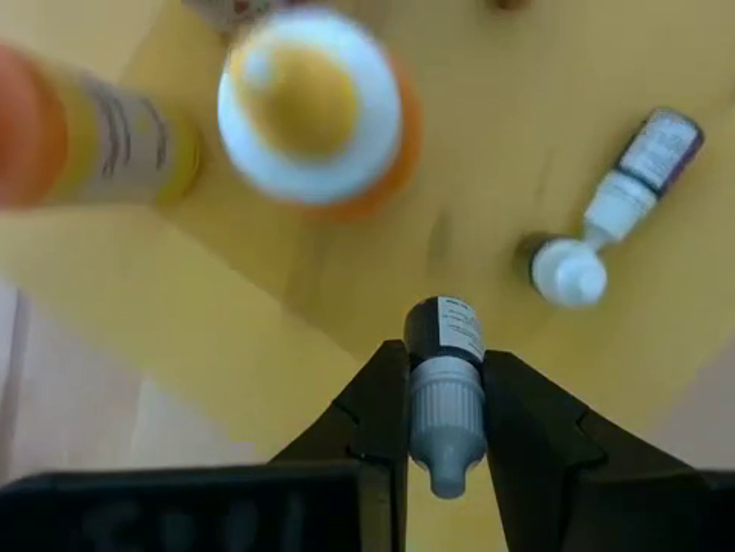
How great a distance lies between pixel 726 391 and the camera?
6.68 inches

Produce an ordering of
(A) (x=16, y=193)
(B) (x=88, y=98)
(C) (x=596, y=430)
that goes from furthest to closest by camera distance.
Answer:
(B) (x=88, y=98) → (A) (x=16, y=193) → (C) (x=596, y=430)

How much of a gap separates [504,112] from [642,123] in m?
0.05

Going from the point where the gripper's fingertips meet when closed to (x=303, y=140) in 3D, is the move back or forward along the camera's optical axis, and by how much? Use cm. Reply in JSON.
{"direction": "back", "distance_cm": 3.8}

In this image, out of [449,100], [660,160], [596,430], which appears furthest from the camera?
[449,100]

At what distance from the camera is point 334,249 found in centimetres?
17.4

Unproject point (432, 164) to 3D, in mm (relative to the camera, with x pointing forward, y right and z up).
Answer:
(166, 22, 37)

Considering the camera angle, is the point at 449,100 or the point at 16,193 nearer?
the point at 16,193

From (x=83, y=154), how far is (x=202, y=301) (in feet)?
0.26

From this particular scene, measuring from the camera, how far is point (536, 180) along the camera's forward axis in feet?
0.54

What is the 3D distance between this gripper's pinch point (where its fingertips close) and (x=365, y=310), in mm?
71

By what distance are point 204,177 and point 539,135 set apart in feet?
0.37

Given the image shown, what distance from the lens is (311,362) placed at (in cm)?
18.1

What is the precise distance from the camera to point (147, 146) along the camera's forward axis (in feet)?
0.45

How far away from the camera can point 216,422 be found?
0.619 feet

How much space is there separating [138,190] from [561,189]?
12.9 cm

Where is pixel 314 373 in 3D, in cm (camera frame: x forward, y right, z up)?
(18.2, -1.9, -3.5)

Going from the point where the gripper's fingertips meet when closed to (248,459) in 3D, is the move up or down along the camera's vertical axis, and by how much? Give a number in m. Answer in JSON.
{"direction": "down", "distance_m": 0.049}

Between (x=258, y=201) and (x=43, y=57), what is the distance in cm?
8.3

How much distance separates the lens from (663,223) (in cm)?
16.2

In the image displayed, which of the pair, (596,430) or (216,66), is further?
(216,66)

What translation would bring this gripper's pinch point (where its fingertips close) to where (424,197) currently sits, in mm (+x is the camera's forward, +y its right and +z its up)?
(60, 1, 47)

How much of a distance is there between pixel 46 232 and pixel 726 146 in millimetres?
235

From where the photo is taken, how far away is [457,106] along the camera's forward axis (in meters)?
0.16

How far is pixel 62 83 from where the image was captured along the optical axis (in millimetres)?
111

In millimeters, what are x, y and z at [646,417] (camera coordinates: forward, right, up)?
(174, 103, -52)
